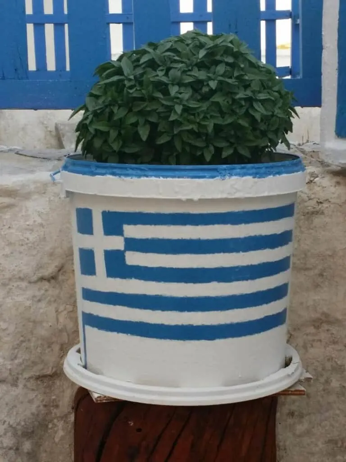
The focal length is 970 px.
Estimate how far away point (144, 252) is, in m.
1.315
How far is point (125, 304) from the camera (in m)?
1.337
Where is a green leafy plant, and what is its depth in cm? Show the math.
Position in the image: (185, 104)
Opposite edges: (74, 112), (292, 95)
Size in the image = √((292 - 74)² + (112 - 95)²) = 219 px
Real size ≈ 30.2 cm
Depth = focal length × real size / size in the image = 970 × 30.2 / 219 = 133.8 cm
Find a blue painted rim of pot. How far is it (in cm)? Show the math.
Position in the image: (183, 170)
Opposite edges: (61, 170), (303, 170)
Size in the image = 303 - 61 = 242 px
Real size ≈ 32.4 cm
Depth = focal length × real size / size in the image = 970 × 32.4 / 242 = 129.9 cm
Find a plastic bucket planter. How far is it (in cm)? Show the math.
Position in the image: (183, 280)
Opposite edges: (180, 167), (186, 404)
Size in the image = √((186 - 180)² + (404 - 167)²) = 237 px
Real size ≈ 32.3 cm
Depth = focal length × real size / size in the image = 970 × 32.3 / 237 = 132.2 cm
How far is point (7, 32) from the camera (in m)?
1.651
